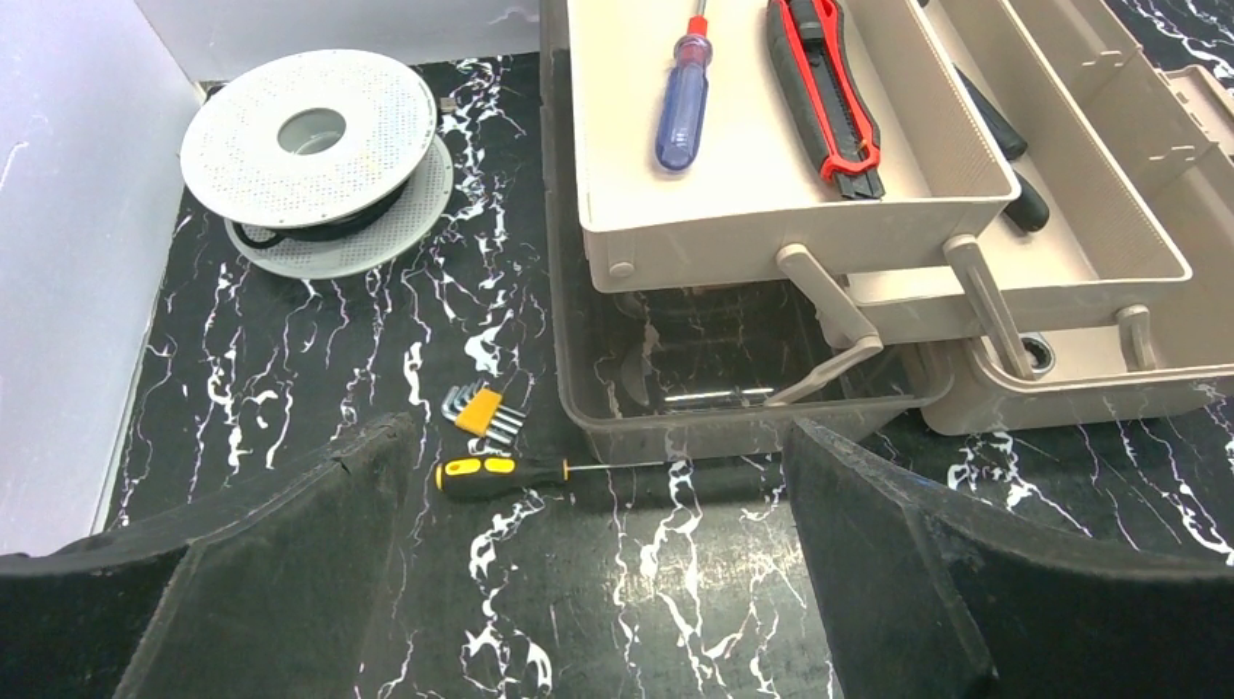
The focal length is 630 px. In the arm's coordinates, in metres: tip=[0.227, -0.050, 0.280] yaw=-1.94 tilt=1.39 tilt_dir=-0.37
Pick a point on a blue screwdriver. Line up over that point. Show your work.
Blue screwdriver: pixel (678, 131)
Going straight down, the gripper lands at: (602, 602)
Gap right in the picture: about 0.037 m
Gap up in the picture: about 0.177 m
Picture right, in the arm's axes = (cos(yaw), sin(yaw)) = (cos(-1.94), sin(-1.94)) = (-0.361, -0.933)
Picture up, in the arm's axes = (-sin(yaw), cos(yaw)) = (0.933, -0.361)
Move = gap right * picture right + gap up * picture up = 0.037 * (-0.361, -0.933) + 0.177 * (0.933, -0.361) = (0.152, -0.098) m
New position = tip + move = (0.227, -0.050) + (0.152, -0.098) = (0.379, -0.148) m
Length of the move = sqrt(0.152^2 + (-0.098)^2) = 0.181 m
Lined up before the move (within 0.02 m)? 0.181 >= 0.02, so no
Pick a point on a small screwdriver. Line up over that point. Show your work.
Small screwdriver: pixel (478, 476)
Going straight down, the gripper lands at: (602, 602)
Gap right in the picture: about -0.081 m
Gap up in the picture: about 0.076 m
Picture right, in the arm's axes = (cos(yaw), sin(yaw)) = (cos(-1.94), sin(-1.94)) = (-0.361, -0.933)
Picture up, in the arm's axes = (-sin(yaw), cos(yaw)) = (0.933, -0.361)
Move = gap right * picture right + gap up * picture up = -0.081 * (-0.361, -0.933) + 0.076 * (0.933, -0.361) = (0.100, 0.048) m
New position = tip + move = (0.227, -0.050) + (0.100, 0.048) = (0.327, -0.002) m
Length of the move = sqrt(0.100^2 + 0.048^2) = 0.111 m
Lined up before the move (within 0.02 m)? 0.111 >= 0.02, so no
